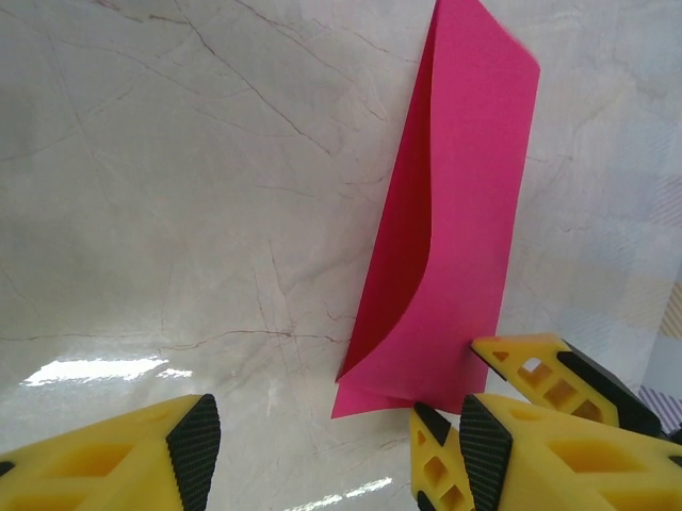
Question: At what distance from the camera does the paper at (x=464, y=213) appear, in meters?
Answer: roughly 0.197 m

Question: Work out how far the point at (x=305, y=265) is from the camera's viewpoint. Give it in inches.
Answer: roughly 6.0 in

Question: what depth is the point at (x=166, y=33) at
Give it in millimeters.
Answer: roughly 106 mm

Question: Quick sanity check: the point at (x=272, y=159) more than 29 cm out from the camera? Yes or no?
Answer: no

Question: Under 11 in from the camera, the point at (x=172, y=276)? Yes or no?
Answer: yes

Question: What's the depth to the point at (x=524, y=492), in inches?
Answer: roughly 2.5 in

